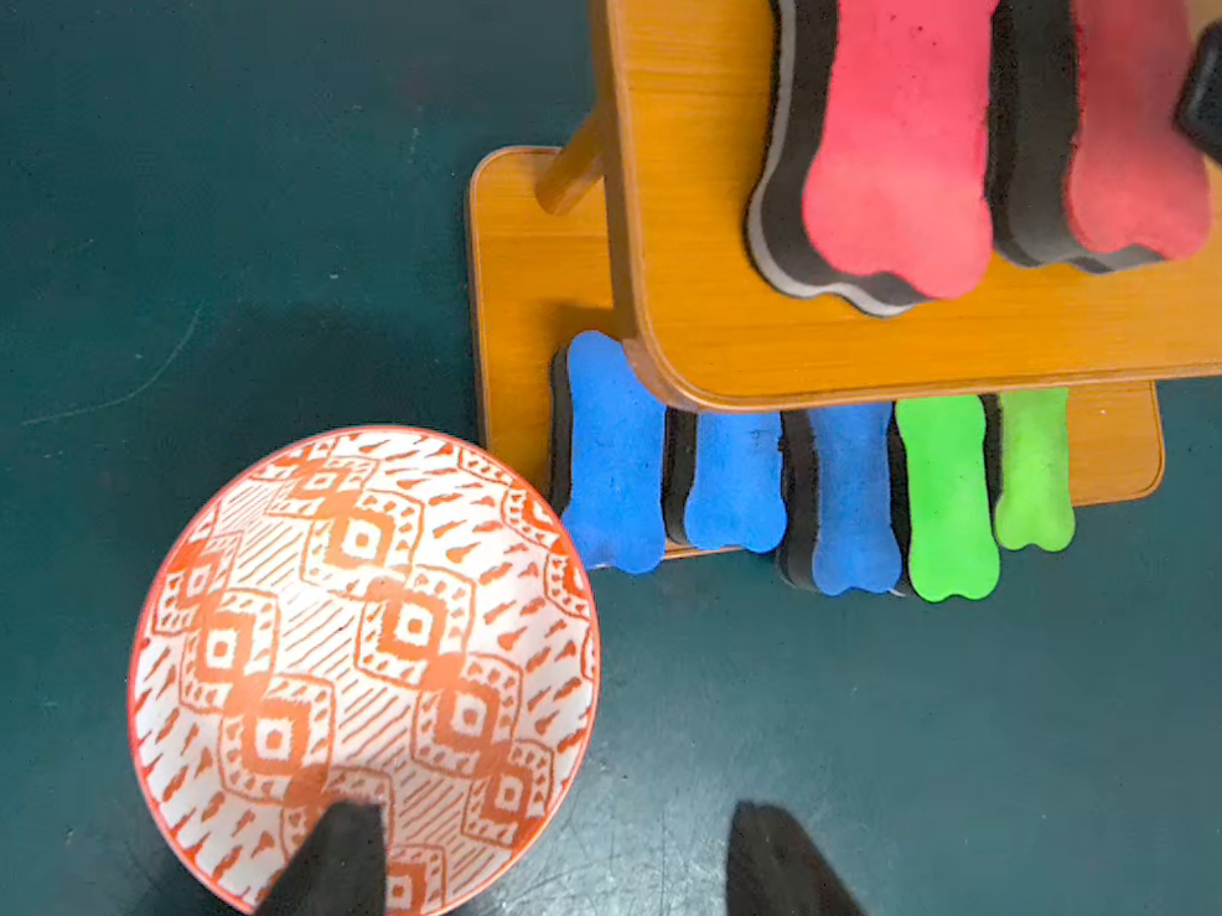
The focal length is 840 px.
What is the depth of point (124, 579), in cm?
24.6
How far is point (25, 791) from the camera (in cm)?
23.2
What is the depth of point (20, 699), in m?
0.235
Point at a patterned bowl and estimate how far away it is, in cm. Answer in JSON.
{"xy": [368, 616], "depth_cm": 25.2}
